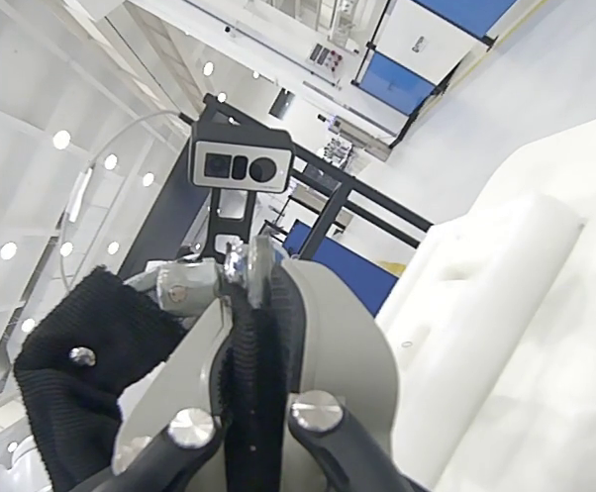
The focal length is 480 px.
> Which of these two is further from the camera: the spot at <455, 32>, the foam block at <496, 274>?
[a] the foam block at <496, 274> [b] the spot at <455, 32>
b
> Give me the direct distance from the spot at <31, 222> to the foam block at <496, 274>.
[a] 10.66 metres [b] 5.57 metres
b
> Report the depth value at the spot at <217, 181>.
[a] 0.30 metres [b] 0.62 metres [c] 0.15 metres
a
